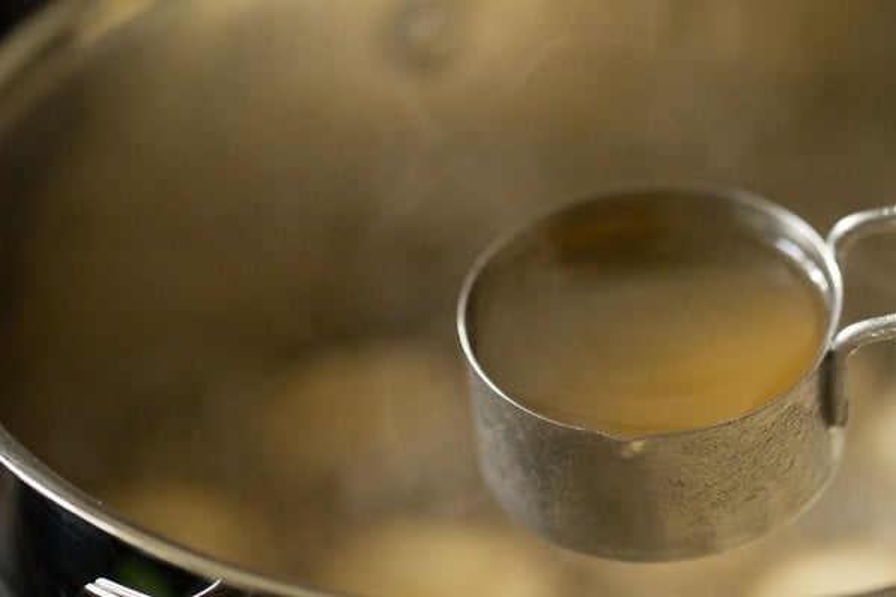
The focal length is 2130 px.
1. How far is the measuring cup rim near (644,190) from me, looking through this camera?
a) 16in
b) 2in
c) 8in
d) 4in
a)
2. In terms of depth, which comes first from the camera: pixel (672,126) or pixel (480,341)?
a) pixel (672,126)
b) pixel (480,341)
b)
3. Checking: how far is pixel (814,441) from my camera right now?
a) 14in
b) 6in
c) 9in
a)
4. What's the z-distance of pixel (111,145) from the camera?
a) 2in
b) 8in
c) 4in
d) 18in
d)
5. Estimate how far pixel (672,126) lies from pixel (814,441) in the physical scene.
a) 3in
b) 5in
b)
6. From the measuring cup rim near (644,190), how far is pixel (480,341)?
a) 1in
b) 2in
b)
